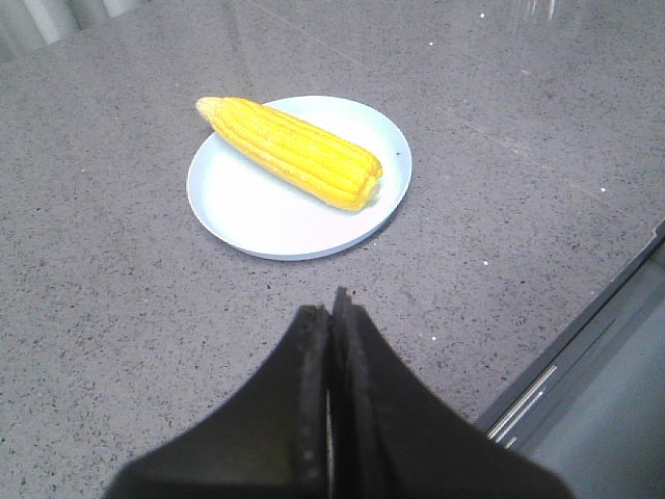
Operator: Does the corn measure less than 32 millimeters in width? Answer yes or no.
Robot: No.
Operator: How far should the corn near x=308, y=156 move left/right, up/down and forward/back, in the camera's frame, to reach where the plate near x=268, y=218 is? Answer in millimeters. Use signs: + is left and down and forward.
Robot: (32, 47, 16)
